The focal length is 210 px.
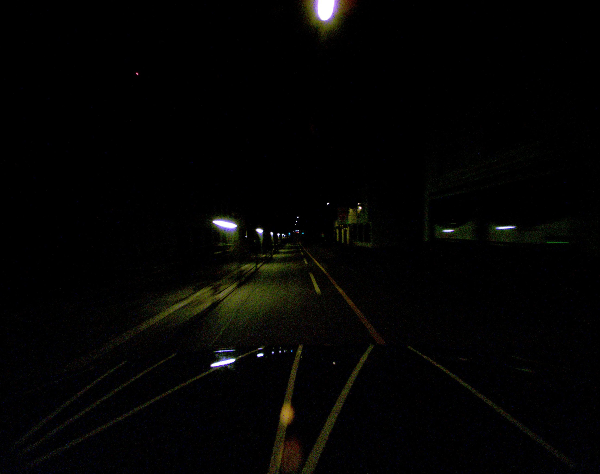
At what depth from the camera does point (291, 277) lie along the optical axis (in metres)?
8.72

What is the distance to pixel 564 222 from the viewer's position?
21.5 feet

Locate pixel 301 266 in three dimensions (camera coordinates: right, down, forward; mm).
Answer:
(-2, 1489, 11791)

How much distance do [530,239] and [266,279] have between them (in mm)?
9778

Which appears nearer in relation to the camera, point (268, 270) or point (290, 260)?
point (268, 270)

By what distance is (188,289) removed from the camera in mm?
7040

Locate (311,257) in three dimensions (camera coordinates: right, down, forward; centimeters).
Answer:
(78, 139, 1661)

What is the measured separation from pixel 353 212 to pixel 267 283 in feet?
73.5

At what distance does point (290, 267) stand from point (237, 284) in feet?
13.0

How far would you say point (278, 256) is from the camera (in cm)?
1791

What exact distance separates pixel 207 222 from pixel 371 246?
21.7 meters

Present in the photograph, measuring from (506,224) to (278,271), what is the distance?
32.1 feet

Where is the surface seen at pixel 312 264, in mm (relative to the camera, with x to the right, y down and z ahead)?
(685, 1451, 12265)

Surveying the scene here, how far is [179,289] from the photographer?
7.05 m

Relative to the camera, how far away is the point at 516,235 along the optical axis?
26.2 ft

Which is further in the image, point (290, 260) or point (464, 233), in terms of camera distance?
point (290, 260)

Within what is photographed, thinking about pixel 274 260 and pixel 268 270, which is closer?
pixel 268 270

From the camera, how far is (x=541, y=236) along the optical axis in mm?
7179

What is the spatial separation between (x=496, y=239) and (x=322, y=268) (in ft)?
24.5

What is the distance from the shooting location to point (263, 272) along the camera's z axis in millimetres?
10115

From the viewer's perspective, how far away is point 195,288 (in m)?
7.09
